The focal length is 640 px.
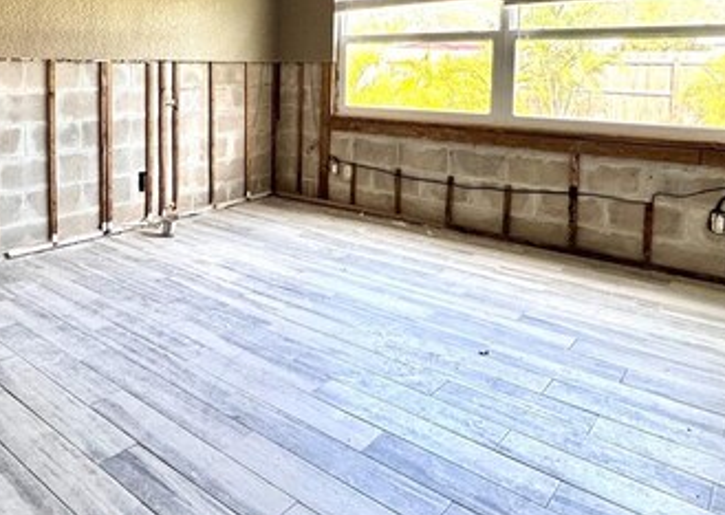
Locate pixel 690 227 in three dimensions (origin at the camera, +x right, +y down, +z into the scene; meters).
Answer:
(1.99, -0.22, 4.26)

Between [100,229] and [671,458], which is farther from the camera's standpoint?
[100,229]

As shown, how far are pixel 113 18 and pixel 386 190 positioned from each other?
8.50ft

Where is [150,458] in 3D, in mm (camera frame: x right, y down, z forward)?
(-710, 655, 2175)

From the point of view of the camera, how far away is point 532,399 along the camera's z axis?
2741 millimetres

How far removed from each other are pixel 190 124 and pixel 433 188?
2.07 meters

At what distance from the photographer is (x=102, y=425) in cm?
233

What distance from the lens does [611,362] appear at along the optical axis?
3.10 meters

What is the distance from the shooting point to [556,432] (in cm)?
253

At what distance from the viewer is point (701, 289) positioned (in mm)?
4132

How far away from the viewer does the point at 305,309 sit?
3484mm

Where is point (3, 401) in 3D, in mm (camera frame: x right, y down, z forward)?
(-1384, 549, 2422)

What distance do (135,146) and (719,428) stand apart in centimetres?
397

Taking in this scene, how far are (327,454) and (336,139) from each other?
3.82 metres

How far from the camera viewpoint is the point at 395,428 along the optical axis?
248 centimetres

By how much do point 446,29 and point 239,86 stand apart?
1884mm

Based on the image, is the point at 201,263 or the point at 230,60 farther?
the point at 230,60

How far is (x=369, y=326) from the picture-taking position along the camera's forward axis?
3.32 meters

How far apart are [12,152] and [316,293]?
7.22ft

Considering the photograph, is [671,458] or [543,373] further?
[543,373]

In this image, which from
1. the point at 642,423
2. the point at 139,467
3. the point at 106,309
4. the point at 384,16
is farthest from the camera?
the point at 384,16

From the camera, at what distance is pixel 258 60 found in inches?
225

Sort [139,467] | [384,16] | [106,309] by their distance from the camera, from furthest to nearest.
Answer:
1. [384,16]
2. [106,309]
3. [139,467]
